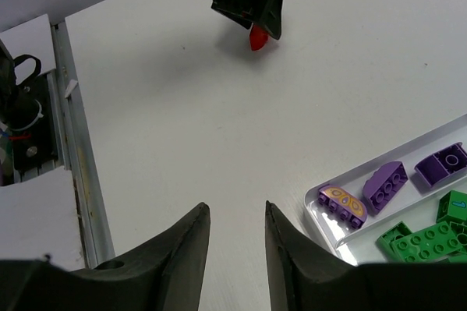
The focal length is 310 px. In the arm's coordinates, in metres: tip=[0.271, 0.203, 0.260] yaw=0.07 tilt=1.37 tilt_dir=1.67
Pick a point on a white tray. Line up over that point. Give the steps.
White tray: at (415, 206)
Where the gripper would land: (272, 283)
Offset right in the image: about 0.174 m
Offset up in the image: about 0.082 m
Image right, in the arm's axes = (cos(yaw), sin(yaw)) = (cos(0.07), sin(0.07)) = (0.998, 0.070)
Image up, in the arm's axes = (-sin(yaw), cos(yaw)) = (-0.070, 0.998)
Move = offset right * image right + offset up * image up = 0.174 * (0.998, 0.070) + 0.082 * (-0.070, 0.998) = (0.168, 0.094) m
Target = tip + move = (0.271, 0.203) + (0.168, 0.094) = (0.439, 0.297) m
Length of the move = sqrt(0.168^2 + 0.094^2) = 0.193 m
Already lined up (within 0.02 m)? 0.193 >= 0.02, so no
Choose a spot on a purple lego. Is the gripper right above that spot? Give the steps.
Purple lego: at (388, 178)
Where the gripper would land: (272, 283)
Offset right in the image: about 0.146 m
Offset up in the image: about 0.114 m
Image right, in the arm's axes = (cos(yaw), sin(yaw)) = (cos(0.07), sin(0.07)) = (0.998, 0.070)
Image up, in the arm's axes = (-sin(yaw), cos(yaw)) = (-0.070, 0.998)
Move = offset right * image right + offset up * image up = 0.146 * (0.998, 0.070) + 0.114 * (-0.070, 0.998) = (0.138, 0.124) m
Target = tip + move = (0.271, 0.203) + (0.138, 0.124) = (0.409, 0.327) m
Length of the move = sqrt(0.138^2 + 0.124^2) = 0.186 m
Lined up (within 0.02 m)? 0.186 >= 0.02, so no
